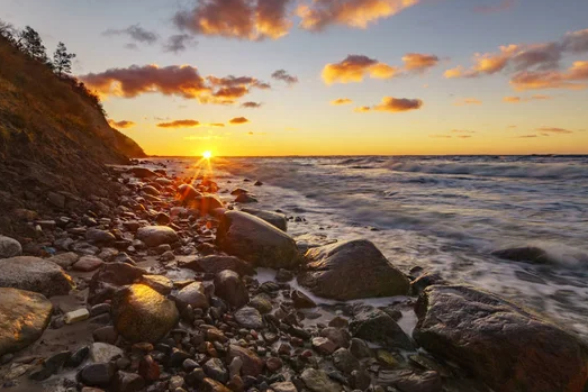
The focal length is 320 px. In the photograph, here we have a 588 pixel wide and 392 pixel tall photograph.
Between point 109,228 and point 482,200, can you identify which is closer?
point 109,228

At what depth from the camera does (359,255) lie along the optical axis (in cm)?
464

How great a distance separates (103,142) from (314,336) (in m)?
27.0

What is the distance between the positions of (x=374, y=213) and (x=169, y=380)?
9.51m

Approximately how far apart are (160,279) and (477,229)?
323 inches

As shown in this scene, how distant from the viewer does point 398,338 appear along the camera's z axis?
319 centimetres

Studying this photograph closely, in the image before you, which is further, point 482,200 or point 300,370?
point 482,200

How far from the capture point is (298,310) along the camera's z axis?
383 centimetres

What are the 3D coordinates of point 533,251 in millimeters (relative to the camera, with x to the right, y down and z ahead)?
(4732, 1102, 6504)

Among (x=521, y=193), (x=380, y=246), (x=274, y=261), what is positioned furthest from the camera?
(x=521, y=193)

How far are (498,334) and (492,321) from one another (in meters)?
0.16

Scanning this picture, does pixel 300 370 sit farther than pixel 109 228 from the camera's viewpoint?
No

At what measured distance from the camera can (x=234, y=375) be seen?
232cm

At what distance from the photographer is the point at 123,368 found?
2183 mm

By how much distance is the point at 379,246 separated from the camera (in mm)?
7159

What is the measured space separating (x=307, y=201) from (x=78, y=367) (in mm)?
12230

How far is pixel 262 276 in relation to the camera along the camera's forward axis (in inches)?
186

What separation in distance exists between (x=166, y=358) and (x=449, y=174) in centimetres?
2937

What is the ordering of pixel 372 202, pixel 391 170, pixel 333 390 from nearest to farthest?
pixel 333 390
pixel 372 202
pixel 391 170

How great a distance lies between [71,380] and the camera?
2020 millimetres

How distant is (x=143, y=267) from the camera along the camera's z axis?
430cm

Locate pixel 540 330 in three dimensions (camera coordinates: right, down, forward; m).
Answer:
(2.16, 1.19, 2.87)

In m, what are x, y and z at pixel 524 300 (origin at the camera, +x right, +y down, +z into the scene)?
(3.28, 1.50, 4.66)
